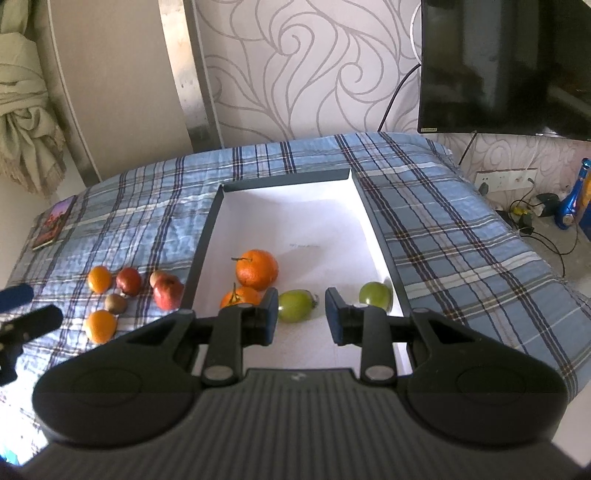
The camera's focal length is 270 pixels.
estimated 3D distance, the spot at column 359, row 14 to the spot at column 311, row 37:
0.121 m
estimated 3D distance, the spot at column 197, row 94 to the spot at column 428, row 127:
0.499 m
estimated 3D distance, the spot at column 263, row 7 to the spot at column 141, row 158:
0.429 m
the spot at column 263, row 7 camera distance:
0.420 m
